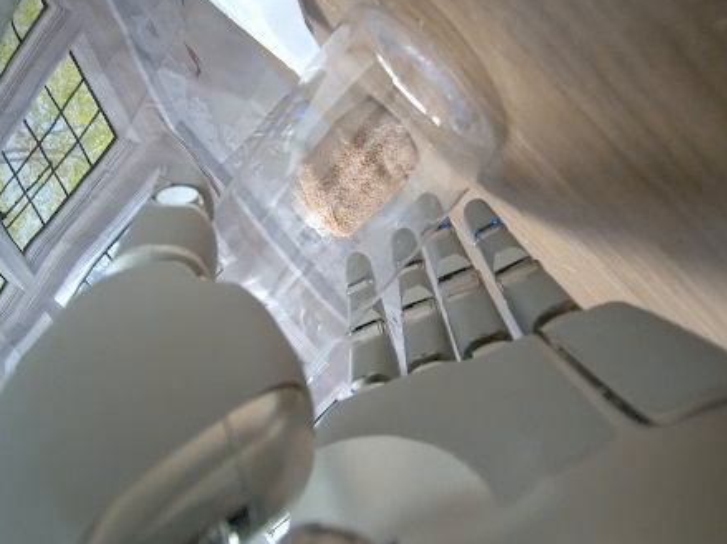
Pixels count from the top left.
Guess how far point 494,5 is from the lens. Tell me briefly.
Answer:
The scene depth at point 494,5 is 84 mm.
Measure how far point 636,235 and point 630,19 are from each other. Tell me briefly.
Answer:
The distance of point 636,235 from point 630,19 is about 67 mm.
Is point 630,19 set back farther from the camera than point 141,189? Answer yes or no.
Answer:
no
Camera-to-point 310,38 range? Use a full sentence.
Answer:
As far as I can tell, point 310,38 is 192 mm from the camera.
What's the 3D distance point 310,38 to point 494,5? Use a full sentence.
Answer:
The actual distance between point 310,38 and point 494,5 is close to 133 mm.
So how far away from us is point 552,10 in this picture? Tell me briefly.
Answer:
The image puts point 552,10 at a depth of 72 mm.
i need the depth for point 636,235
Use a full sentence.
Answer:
From where the picture was taken, point 636,235 is about 108 mm away.
